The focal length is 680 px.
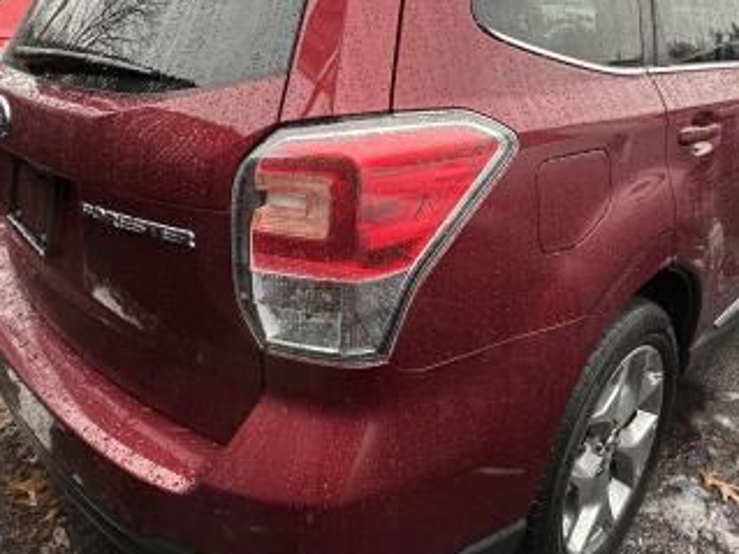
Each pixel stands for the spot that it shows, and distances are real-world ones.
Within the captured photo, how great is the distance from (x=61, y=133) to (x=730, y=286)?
6.90 ft

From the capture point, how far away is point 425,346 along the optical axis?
1187 mm

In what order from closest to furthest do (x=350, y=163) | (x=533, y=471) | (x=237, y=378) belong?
(x=350, y=163) → (x=237, y=378) → (x=533, y=471)

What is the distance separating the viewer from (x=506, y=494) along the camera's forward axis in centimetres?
146

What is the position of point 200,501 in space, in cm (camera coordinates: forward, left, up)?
(128, 30, -39)

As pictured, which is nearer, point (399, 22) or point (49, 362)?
point (399, 22)

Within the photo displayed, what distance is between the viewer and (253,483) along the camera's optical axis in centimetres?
121

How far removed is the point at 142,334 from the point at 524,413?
2.56ft

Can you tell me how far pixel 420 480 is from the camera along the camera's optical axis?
127cm

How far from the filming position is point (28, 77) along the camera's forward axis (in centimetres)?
161

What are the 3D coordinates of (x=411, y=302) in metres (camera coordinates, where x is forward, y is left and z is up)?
(1.15, -0.07, -0.04)

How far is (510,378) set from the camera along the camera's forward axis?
1.36 metres

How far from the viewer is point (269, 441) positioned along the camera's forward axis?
3.96ft

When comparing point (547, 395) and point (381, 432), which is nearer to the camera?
point (381, 432)

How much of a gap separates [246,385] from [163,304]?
23 cm

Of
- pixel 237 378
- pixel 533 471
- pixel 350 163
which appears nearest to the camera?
pixel 350 163

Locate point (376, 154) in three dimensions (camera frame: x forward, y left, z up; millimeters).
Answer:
(1071, -12, 198)

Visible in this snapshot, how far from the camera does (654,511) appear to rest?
2265 mm

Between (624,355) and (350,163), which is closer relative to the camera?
(350,163)

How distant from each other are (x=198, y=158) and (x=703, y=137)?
4.47 ft

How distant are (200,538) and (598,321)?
0.91 meters

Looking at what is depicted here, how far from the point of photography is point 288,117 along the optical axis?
108cm

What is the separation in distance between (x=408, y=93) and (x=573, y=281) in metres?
0.55
